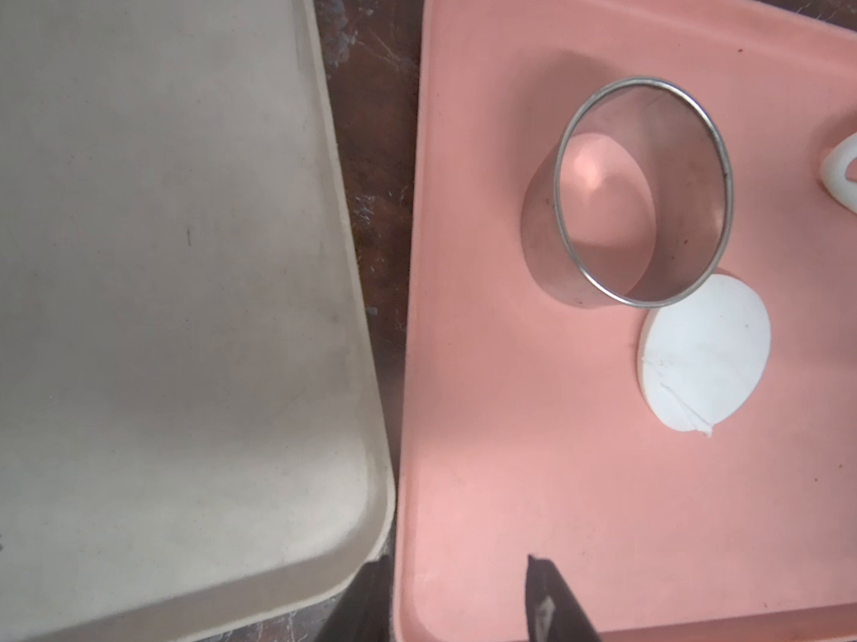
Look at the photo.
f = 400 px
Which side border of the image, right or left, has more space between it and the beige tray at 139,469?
Right.

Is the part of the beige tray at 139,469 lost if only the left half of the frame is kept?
No.

